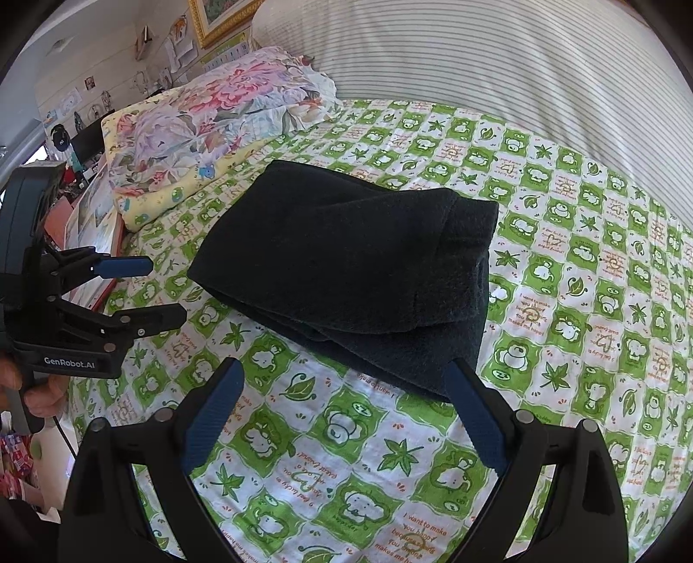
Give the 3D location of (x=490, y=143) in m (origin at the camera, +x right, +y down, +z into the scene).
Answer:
(0.196, -0.193, 0.283)

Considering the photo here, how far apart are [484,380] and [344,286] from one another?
118 millimetres

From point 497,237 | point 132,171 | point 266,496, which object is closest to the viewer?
point 266,496

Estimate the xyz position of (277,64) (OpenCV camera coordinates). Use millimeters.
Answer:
(-129, -428, 368)

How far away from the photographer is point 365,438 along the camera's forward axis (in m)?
0.151

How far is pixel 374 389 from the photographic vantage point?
17.1 cm

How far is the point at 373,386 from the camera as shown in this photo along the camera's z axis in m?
0.173

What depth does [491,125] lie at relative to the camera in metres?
0.283

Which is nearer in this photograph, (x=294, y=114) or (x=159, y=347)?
(x=159, y=347)

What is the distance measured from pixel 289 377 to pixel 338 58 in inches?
21.56

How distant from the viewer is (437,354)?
0.457 ft

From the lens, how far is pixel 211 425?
7.4 cm

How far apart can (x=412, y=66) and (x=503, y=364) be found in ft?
1.450

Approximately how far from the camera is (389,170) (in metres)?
0.316

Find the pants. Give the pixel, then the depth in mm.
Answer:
(355, 277), 153 mm

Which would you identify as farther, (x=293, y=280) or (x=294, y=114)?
(x=294, y=114)

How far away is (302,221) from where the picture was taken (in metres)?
0.184

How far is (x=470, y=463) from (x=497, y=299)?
5.12 inches
